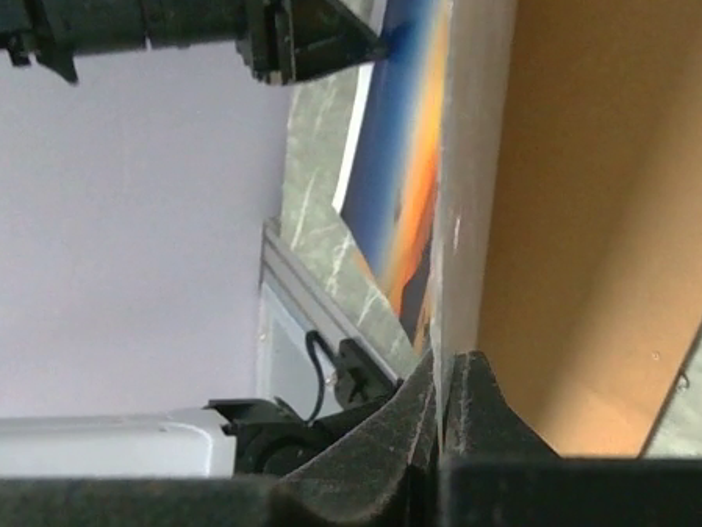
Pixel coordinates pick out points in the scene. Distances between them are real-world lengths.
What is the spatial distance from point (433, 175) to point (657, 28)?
185 millimetres

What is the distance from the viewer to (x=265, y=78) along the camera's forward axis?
45.2 cm

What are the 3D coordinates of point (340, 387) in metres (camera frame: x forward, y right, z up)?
(0.612, -0.007, -0.109)

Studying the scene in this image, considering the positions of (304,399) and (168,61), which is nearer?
(168,61)

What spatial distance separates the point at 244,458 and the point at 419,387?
15.14 inches

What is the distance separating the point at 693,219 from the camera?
11.32 inches

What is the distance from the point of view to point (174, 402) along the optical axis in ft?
2.72

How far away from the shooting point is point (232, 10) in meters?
0.43

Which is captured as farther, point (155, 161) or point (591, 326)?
point (155, 161)

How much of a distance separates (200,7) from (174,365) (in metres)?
0.47

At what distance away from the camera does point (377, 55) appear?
498mm

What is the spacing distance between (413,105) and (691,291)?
0.818ft

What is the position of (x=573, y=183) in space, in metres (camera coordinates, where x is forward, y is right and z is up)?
(0.347, 0.118, 0.043)

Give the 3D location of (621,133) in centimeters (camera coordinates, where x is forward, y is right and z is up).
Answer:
(31.6, 13.2, 6.4)

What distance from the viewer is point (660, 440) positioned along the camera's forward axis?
0.32 metres

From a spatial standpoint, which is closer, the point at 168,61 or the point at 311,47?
the point at 311,47

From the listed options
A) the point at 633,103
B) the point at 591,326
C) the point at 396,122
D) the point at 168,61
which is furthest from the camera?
the point at 168,61

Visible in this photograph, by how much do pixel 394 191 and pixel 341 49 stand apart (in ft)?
0.35

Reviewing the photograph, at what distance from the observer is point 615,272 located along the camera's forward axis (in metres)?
0.33

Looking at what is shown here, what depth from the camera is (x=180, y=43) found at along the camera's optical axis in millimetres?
433

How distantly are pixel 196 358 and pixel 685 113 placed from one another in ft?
2.10

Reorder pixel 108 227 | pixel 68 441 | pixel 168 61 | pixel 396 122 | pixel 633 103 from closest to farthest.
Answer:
1. pixel 633 103
2. pixel 68 441
3. pixel 396 122
4. pixel 168 61
5. pixel 108 227

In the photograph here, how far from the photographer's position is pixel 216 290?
77.4 centimetres
